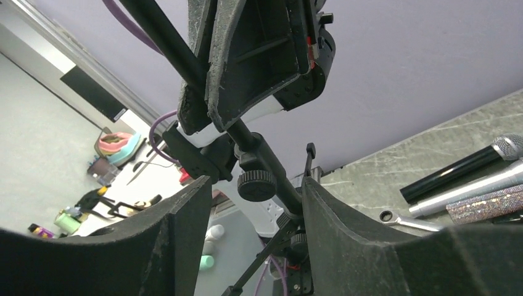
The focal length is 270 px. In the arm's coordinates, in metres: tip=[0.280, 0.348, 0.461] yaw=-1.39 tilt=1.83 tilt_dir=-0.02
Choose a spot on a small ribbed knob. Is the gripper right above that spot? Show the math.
Small ribbed knob: pixel (256, 181)
Going straight down, the gripper lands at: (259, 183)
Gap right in the picture ≈ 0.002 m
Gap up in the picture ≈ -0.002 m
Picture right, in the arm's axes = (cos(yaw), sin(yaw)) = (cos(-1.39), sin(-1.39)) = (0.180, -0.984)
Picture up, in the arm's axes = (-sin(yaw), cos(yaw)) = (0.984, 0.180)
Move = gap right × picture right + gap up × picture up = 0.002 × (0.180, -0.984) + (-0.002) × (0.984, 0.180) = (-0.002, -0.002) m
New position = tip + move = (0.280, 0.348) + (-0.002, -0.002) = (0.278, 0.346) m
Length of the move = √((-0.002)² + (-0.002)²) = 0.003 m
Lined up (within 0.02 m)? 0.003 < 0.02, so yes
